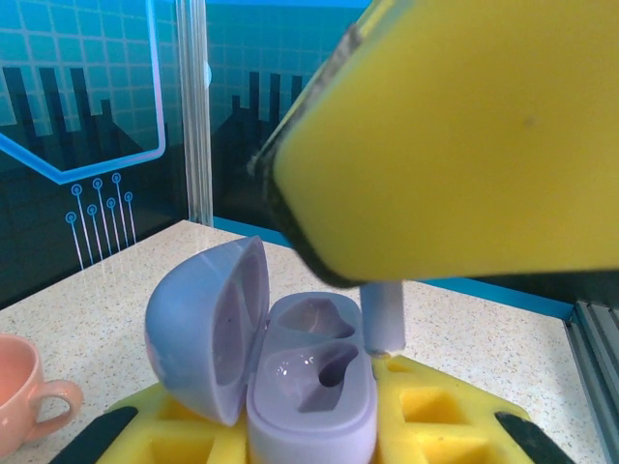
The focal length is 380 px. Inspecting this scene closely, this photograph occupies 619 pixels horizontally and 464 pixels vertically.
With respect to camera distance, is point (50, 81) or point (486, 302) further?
point (486, 302)

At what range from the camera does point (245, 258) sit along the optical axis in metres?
0.08

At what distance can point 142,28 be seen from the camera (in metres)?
0.61

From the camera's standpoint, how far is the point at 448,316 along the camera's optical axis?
1.786 feet

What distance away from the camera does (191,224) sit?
77.8 cm

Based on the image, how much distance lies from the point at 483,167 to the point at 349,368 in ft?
0.14

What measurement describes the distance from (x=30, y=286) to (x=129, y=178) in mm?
226

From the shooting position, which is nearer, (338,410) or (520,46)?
(520,46)

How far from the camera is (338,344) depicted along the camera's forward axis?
0.220ft

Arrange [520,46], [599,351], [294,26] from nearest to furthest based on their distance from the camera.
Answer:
[520,46], [599,351], [294,26]

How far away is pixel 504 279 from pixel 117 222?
673mm

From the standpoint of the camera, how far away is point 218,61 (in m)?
0.70

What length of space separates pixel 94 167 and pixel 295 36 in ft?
1.28

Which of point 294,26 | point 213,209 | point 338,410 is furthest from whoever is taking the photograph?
point 213,209

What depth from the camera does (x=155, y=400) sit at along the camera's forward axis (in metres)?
0.07

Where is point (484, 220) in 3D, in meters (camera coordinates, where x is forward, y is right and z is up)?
(0.031, 0.014, 0.001)

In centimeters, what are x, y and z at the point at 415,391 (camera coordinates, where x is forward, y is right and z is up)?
(6.7, 1.9, -2.9)

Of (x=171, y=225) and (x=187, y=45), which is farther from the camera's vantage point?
(x=171, y=225)

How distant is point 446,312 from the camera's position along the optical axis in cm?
55.2

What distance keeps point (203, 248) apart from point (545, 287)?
590 mm

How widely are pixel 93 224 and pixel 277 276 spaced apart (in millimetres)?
310

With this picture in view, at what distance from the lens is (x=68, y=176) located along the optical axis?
0.55 meters

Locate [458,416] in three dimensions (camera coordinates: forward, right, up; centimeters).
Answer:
(6.2, 2.5, -3.1)
